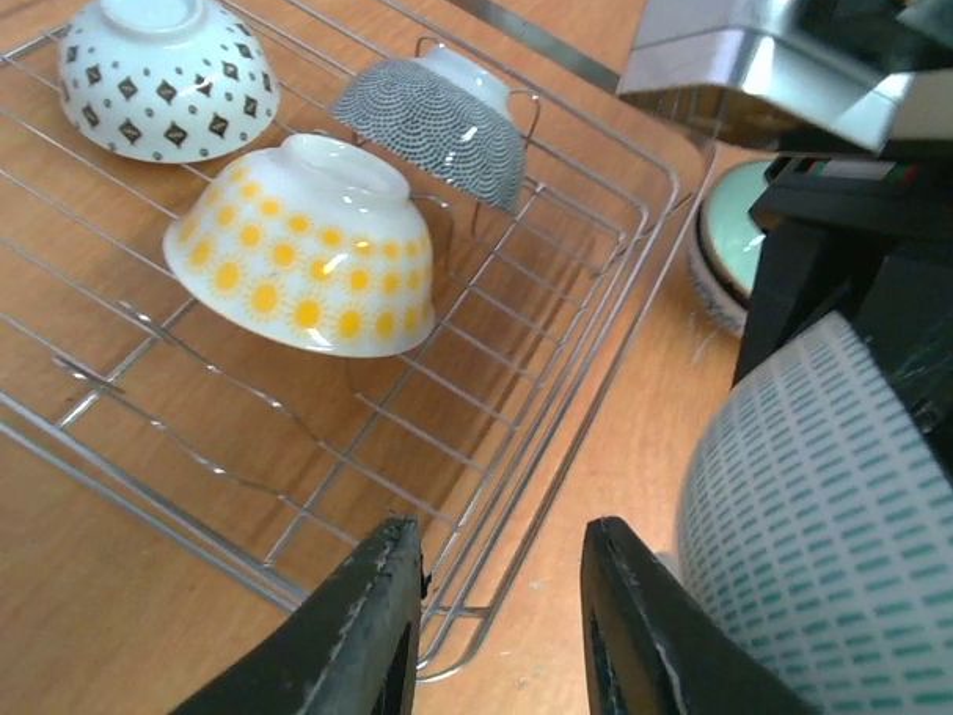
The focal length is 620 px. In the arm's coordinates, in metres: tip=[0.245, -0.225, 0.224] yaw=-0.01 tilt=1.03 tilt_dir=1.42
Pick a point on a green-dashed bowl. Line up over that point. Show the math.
Green-dashed bowl: at (832, 542)
Where the gripper would land: (386, 656)
Gap right in the picture ≈ 0.035 m
Gap up in the picture ≈ -0.004 m
Picture right, in the arm's axes = (cos(yaw), sin(yaw)) = (cos(-0.01), sin(-0.01)) = (1.000, -0.010)
Picture up, in the arm's axes = (-sin(yaw), cos(yaw)) = (0.010, 1.000)
Move = gap right × picture right + gap up × picture up = 0.035 × (1.000, -0.010) + (-0.004) × (0.010, 1.000) = (0.035, -0.004) m
New position = tip + move = (0.245, -0.225) + (0.035, -0.004) = (0.280, -0.229) m
Distance to move = √(0.035² + (-0.004)²) = 0.035 m
Already lined up (within 0.02 m)? 0.035 ≥ 0.02, so no
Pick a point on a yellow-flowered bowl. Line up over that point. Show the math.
Yellow-flowered bowl: at (305, 250)
Where the gripper would land: (386, 656)
Gap right in the picture ≈ -0.054 m
Gap up in the picture ≈ 0.123 m
Picture right, in the arm's axes = (cos(yaw), sin(yaw)) = (cos(-0.01), sin(-0.01)) = (1.000, -0.010)
Picture up, in the arm's axes = (-sin(yaw), cos(yaw)) = (0.010, 1.000)
Move = gap right × picture right + gap up × picture up = -0.054 × (1.000, -0.010) + 0.123 × (0.010, 1.000) = (-0.053, 0.124) m
New position = tip + move = (0.245, -0.225) + (-0.053, 0.124) = (0.192, -0.101) m
Distance to move = √((-0.053)² + 0.124²) = 0.135 m
Already lined up (within 0.02 m)? 0.135 ≥ 0.02, so no
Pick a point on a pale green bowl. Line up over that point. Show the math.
Pale green bowl: at (726, 234)
Where the gripper would land: (386, 656)
Gap right in the picture ≈ 0.172 m
Gap up in the picture ≈ 0.227 m
Picture right, in the arm's axes = (cos(yaw), sin(yaw)) = (cos(-0.01), sin(-0.01)) = (1.000, -0.010)
Picture up, in the arm's axes = (-sin(yaw), cos(yaw)) = (0.010, 1.000)
Move = gap right × picture right + gap up × picture up = 0.172 × (1.000, -0.010) + 0.227 × (0.010, 1.000) = (0.174, 0.225) m
New position = tip + move = (0.245, -0.225) + (0.174, 0.225) = (0.419, 0.000) m
Distance to move = √(0.174² + 0.225²) = 0.284 m
Already lined up (within 0.02 m)? 0.284 ≥ 0.02, so no
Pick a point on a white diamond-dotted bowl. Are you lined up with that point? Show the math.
White diamond-dotted bowl: at (159, 65)
Where the gripper would land: (386, 656)
Gap right in the picture ≈ -0.154 m
Gap up in the picture ≈ 0.257 m
Picture right, in the arm's axes = (cos(yaw), sin(yaw)) = (cos(-0.01), sin(-0.01)) = (1.000, -0.010)
Picture up, in the arm's axes = (-sin(yaw), cos(yaw)) = (0.010, 1.000)
Move = gap right × picture right + gap up × picture up = -0.154 × (1.000, -0.010) + 0.257 × (0.010, 1.000) = (-0.151, 0.259) m
New position = tip + move = (0.245, -0.225) + (-0.151, 0.259) = (0.094, 0.034) m
Distance to move = √((-0.151)² + 0.259²) = 0.300 m
Lined up (within 0.02 m)? 0.300 ≥ 0.02, so no
